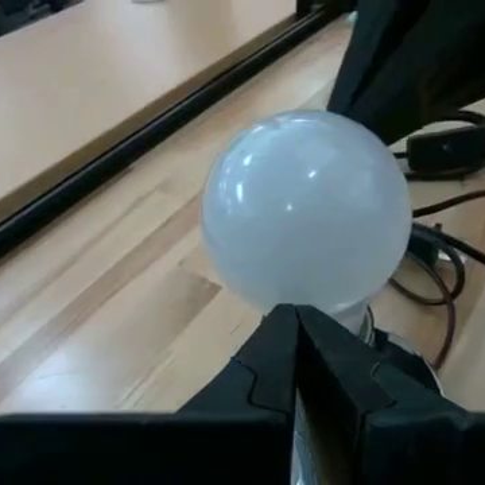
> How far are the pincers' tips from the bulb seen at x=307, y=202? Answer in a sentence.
The fingertips are 3.0 centimetres from the bulb seen at x=307, y=202.
